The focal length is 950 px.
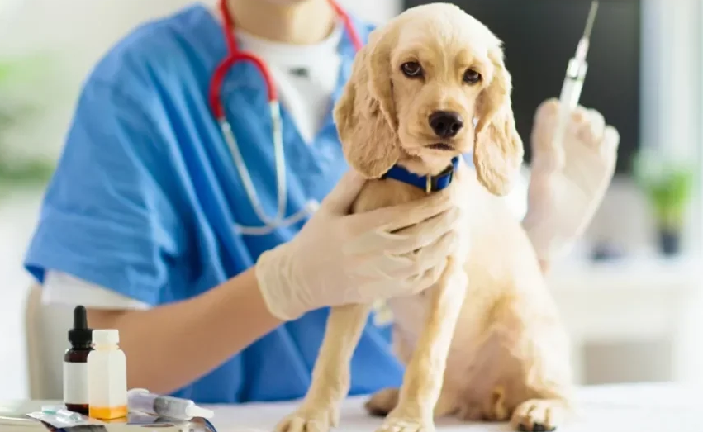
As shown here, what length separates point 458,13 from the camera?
2.82 ft

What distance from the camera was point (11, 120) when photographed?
9.84 feet

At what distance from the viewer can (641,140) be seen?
322cm

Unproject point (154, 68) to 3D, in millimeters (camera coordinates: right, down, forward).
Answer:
(-251, -188, 1207)

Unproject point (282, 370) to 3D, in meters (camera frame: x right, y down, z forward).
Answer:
(-0.09, 0.20, 1.24)

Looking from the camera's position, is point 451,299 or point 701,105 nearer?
point 451,299

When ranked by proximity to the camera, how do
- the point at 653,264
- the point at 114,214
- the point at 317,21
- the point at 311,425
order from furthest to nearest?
the point at 653,264, the point at 317,21, the point at 114,214, the point at 311,425

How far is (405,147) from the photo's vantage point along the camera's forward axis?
33.5 inches

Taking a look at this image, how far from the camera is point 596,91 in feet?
10.3

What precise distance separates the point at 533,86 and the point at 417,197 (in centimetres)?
222

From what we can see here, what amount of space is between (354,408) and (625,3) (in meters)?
2.43

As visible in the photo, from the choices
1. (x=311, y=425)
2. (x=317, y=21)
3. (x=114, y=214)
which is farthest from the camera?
(x=317, y=21)

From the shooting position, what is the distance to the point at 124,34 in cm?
330

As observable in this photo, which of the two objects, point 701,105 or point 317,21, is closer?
point 317,21

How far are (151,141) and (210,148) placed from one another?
3.7 inches

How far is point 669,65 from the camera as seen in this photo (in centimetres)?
326

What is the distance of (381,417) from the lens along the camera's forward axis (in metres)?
1.01

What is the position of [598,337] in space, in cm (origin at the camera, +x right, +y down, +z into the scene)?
(76, 37, 293)

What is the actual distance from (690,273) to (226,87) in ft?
6.98

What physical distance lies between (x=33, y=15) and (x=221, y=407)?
2.50 m

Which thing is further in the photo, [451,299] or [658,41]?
[658,41]

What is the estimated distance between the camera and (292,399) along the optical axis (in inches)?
48.9

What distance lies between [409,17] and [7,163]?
239 centimetres
